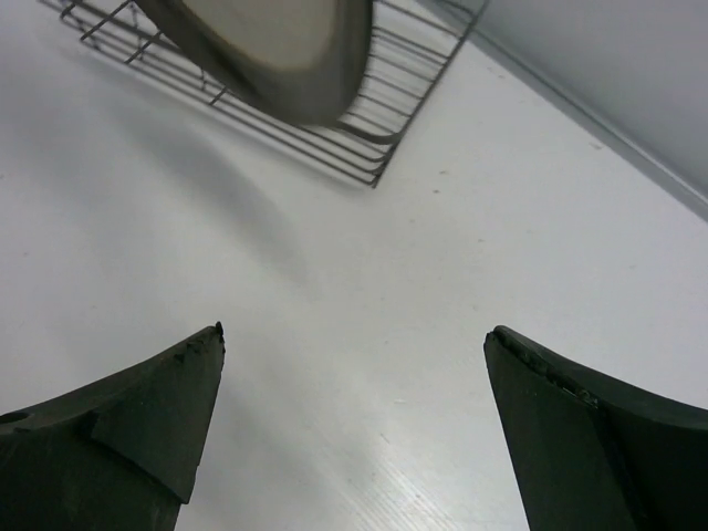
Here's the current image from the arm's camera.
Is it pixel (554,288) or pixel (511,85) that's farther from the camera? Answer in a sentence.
The more distant is pixel (511,85).
